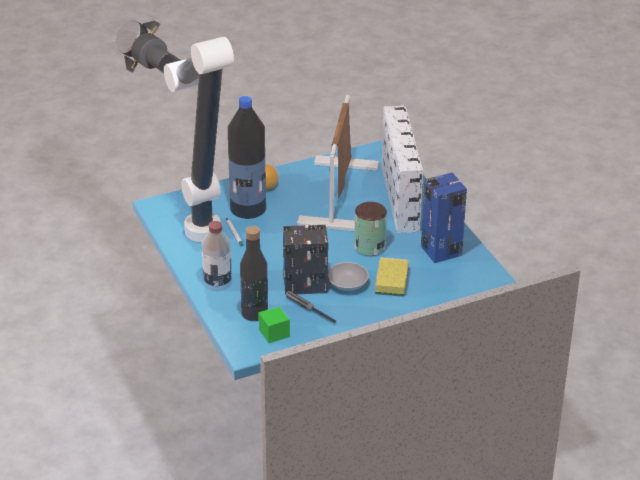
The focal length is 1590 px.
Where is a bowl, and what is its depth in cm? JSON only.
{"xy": [348, 276], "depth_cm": 364.6}
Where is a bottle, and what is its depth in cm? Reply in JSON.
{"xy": [247, 162], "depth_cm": 372.8}
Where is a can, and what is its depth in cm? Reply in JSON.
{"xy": [370, 228], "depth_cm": 366.0}
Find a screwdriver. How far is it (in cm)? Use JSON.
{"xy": [306, 304], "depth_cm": 354.8}
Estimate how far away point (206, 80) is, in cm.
341.2
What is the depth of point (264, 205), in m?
3.84
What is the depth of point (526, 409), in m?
3.56
